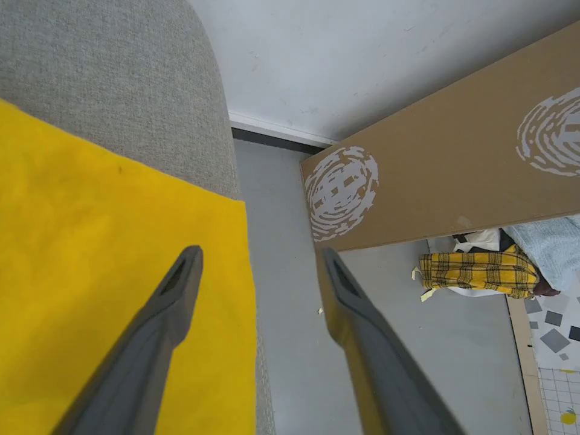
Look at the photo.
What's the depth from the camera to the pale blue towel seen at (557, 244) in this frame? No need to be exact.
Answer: Measured from the camera, the pale blue towel seen at (557, 244) is 77 cm away.
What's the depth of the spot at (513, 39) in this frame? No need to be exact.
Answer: Measured from the camera, the spot at (513, 39) is 51 cm away.
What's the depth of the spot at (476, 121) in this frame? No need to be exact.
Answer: Measured from the camera, the spot at (476, 121) is 50 cm away.
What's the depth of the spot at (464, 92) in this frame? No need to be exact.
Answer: Measured from the camera, the spot at (464, 92) is 51 cm away.
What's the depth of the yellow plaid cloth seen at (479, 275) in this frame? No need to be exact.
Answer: Measured from the camera, the yellow plaid cloth seen at (479, 275) is 84 cm away.
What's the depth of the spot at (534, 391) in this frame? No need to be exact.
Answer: Measured from the camera, the spot at (534, 391) is 118 cm away.
